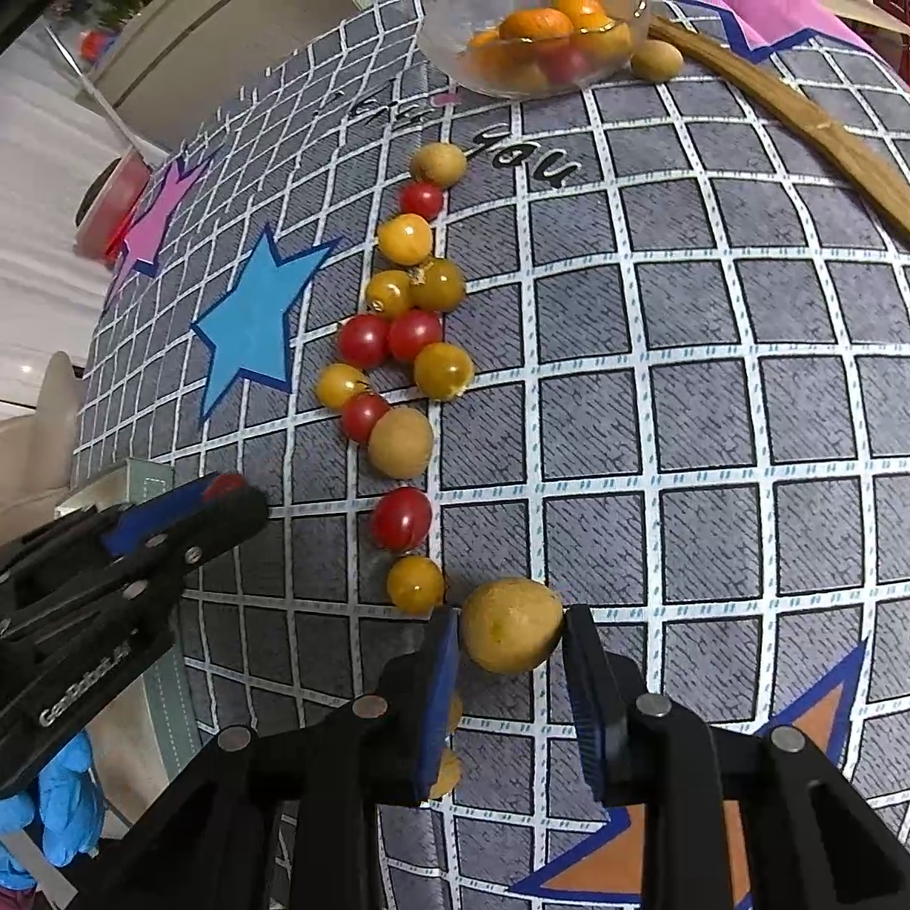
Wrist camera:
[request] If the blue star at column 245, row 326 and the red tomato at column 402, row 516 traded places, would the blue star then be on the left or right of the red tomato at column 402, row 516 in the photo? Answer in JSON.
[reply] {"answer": "right"}
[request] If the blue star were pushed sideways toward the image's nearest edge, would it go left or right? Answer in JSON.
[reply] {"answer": "left"}
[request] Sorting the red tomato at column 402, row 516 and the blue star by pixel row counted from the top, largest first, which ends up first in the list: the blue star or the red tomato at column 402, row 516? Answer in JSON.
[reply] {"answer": "the red tomato"}
